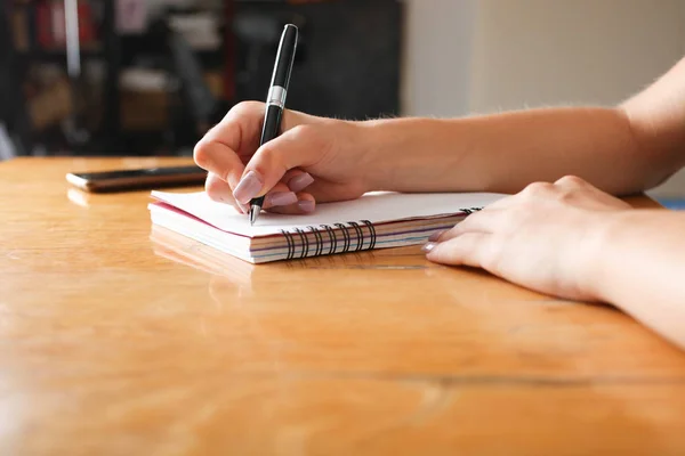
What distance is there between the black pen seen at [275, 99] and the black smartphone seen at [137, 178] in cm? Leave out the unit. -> 19.8
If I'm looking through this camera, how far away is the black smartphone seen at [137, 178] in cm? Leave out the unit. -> 95.3
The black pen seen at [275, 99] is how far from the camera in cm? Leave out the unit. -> 80.1
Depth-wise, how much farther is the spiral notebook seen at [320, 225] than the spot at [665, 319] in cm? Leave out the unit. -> 15.3
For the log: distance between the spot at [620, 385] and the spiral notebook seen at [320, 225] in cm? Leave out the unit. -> 24.5
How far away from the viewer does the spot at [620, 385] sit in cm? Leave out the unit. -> 51.9
